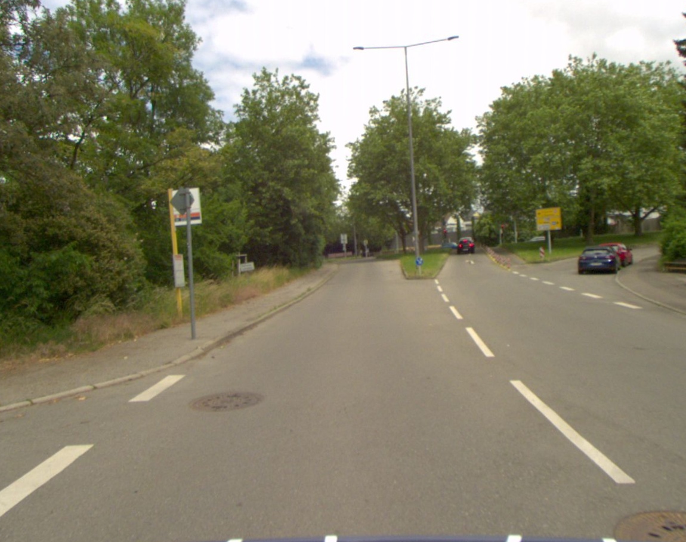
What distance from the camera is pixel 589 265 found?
91.2ft

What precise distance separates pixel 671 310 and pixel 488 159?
4719 centimetres

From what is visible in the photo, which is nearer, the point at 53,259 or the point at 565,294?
the point at 53,259

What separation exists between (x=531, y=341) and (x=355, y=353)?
10.3 feet

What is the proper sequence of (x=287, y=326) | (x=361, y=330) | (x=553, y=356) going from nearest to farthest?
(x=553, y=356) → (x=361, y=330) → (x=287, y=326)

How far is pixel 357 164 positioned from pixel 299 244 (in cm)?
2633

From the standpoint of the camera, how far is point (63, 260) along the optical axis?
10.6 meters

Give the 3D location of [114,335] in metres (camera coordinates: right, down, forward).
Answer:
(-4.63, 1.30, 10.91)

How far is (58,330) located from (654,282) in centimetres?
1993

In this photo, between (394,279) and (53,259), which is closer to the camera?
(53,259)

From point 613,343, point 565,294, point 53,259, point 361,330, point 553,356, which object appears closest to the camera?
point 553,356

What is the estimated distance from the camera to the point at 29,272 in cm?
1182

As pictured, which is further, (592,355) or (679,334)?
(679,334)

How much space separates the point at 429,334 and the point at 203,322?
6734 millimetres

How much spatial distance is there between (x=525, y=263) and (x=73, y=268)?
3490cm

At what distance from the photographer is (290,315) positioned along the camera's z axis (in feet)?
54.4

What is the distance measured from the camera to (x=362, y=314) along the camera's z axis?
49.9ft

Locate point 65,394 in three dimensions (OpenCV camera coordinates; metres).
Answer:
(-3.74, 1.66, 7.26)

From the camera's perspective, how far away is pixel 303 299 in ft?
70.8

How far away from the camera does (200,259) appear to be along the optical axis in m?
20.8

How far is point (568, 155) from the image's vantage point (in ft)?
166

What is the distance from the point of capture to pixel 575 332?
1074 centimetres

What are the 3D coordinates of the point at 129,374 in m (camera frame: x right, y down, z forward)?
(-3.32, 1.59, 8.37)
